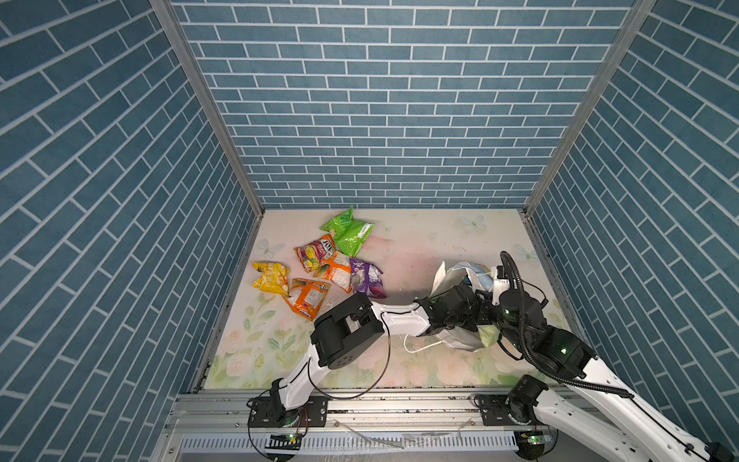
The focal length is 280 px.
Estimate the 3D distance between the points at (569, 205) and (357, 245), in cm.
78.4
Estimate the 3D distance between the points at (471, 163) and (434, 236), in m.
0.323
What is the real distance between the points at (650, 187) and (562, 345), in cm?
51.3
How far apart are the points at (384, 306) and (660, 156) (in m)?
0.752
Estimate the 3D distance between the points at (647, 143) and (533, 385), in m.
0.668
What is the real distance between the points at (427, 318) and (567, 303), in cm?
67.0
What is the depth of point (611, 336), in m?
0.824
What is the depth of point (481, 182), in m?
1.178
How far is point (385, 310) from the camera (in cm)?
57.3
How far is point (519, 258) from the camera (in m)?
1.098
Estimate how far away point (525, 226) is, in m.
1.220
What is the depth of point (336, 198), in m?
1.243
